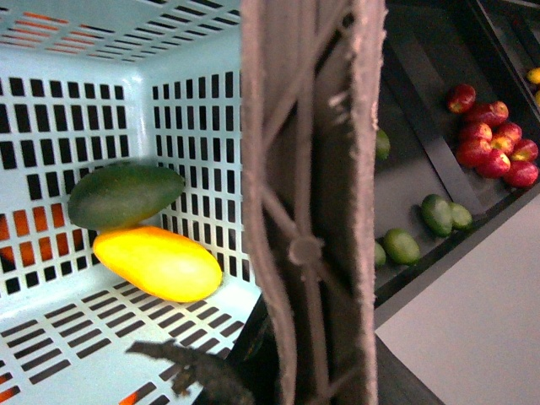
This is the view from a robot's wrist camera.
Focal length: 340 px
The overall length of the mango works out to 114 millimeters.
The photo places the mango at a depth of 278 millimeters.
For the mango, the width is 56 millimeters.
